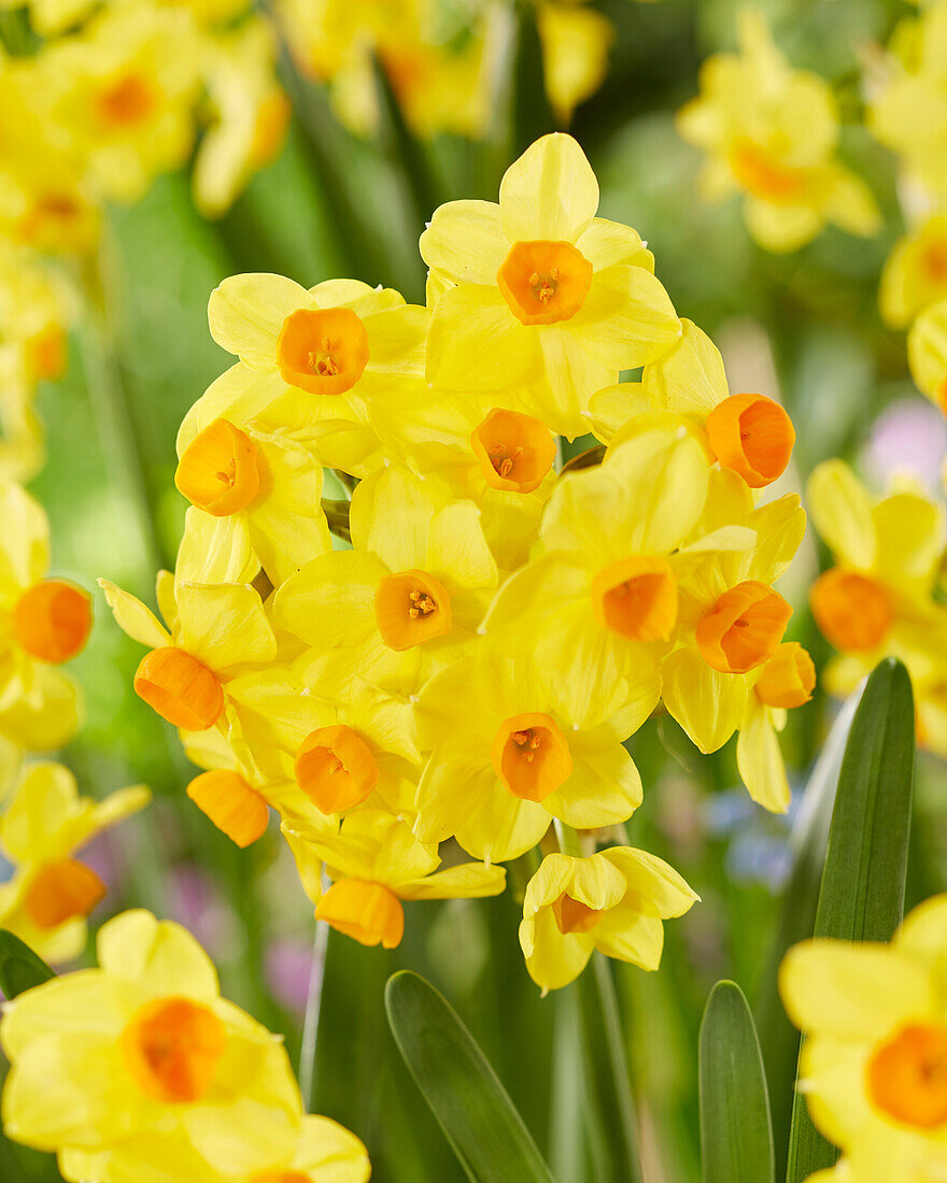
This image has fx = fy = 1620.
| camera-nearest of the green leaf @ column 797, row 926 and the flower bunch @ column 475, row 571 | The flower bunch. |
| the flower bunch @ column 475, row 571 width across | 3.6 in. |
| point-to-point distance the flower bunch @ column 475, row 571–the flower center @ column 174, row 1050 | 2.9 in. |
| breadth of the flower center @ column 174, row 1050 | 0.5 in. |
